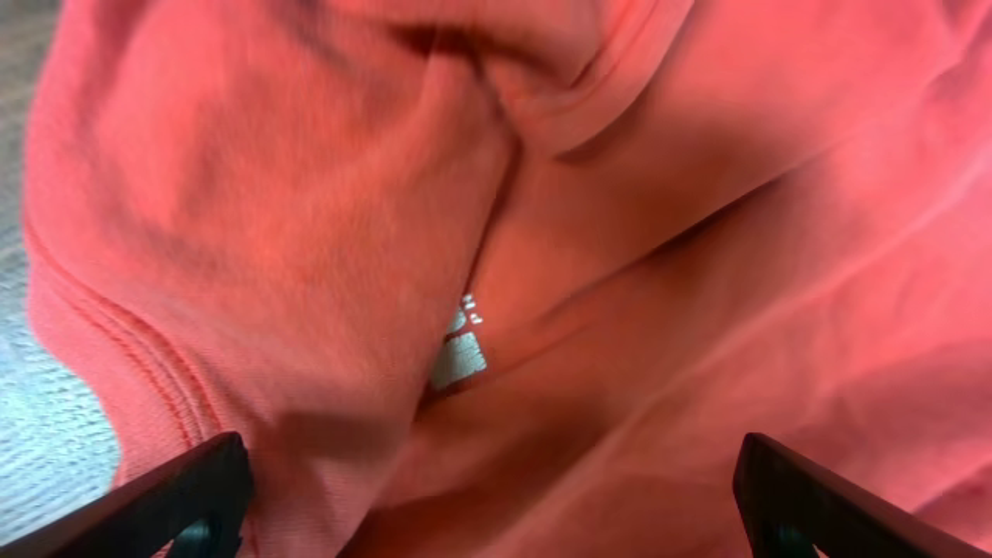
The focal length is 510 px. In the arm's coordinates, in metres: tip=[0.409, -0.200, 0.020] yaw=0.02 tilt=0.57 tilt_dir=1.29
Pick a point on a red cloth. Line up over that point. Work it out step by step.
Red cloth: pixel (684, 171)
Going straight down, the gripper lands at: (473, 431)
Gap right in the picture ≈ 0.054 m
Gap up in the picture ≈ 0.066 m
Picture right, in the arm's axes = (cos(yaw), sin(yaw)) = (cos(0.02), sin(0.02)) = (1.000, 0.020)
Picture up, in the arm's axes = (-sin(yaw), cos(yaw)) = (-0.020, 1.000)
Move = gap right · picture right + gap up · picture up = 0.054 · (1.000, 0.020) + 0.066 · (-0.020, 1.000) = (0.053, 0.067) m
New position = tip + move = (0.409, -0.200) + (0.053, 0.067) = (0.462, -0.133) m
Distance to move = √(0.053² + 0.067²) = 0.085 m
Already lined up (within 0.02 m)? 0.085 ≥ 0.02, so no
